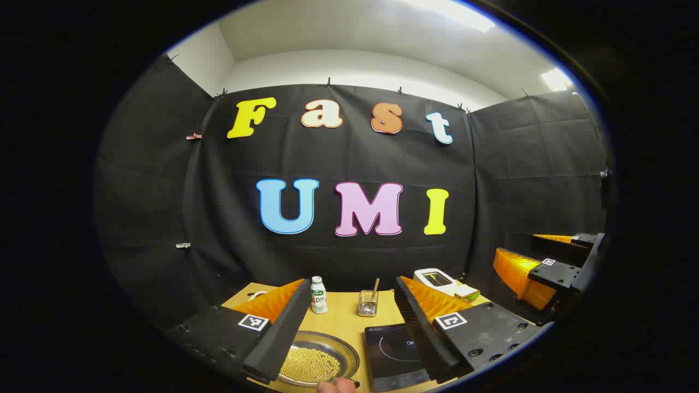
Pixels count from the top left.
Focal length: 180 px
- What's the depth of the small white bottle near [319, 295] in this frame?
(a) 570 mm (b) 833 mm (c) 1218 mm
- (a) 570 mm
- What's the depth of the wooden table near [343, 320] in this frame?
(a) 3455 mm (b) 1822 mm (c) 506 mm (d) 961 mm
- (c) 506 mm
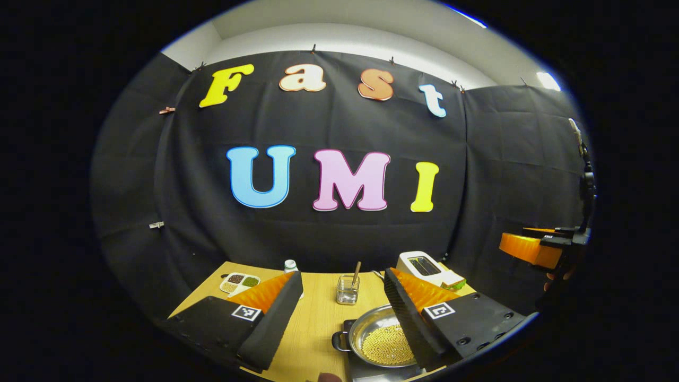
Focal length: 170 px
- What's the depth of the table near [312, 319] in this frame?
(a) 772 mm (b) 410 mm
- (b) 410 mm
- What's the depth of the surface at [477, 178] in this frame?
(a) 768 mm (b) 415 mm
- (a) 768 mm
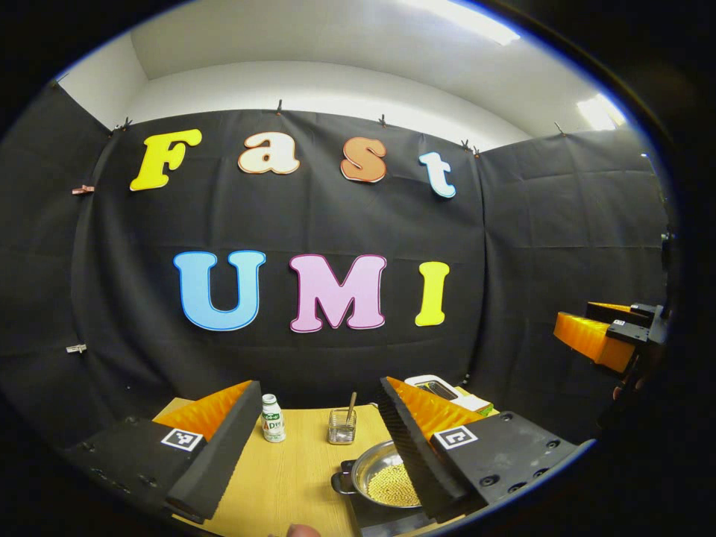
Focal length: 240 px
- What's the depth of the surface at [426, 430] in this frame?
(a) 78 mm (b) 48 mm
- (a) 78 mm
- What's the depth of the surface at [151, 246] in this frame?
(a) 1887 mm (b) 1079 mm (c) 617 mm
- (c) 617 mm
